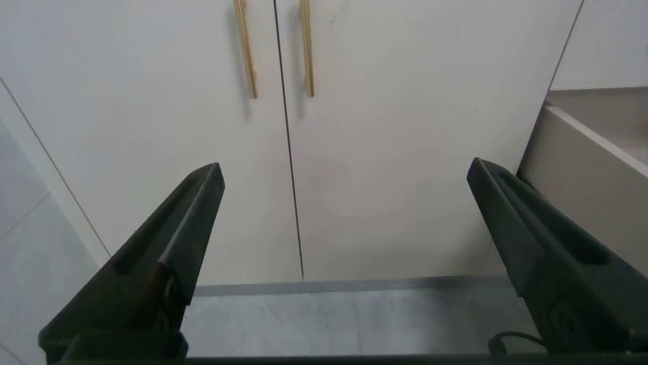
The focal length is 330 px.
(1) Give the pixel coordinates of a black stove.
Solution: Not in this picture.
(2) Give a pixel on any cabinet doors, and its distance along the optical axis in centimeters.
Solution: column 384, row 151, 55.7 cm
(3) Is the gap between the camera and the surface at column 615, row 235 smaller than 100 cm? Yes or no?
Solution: Yes.
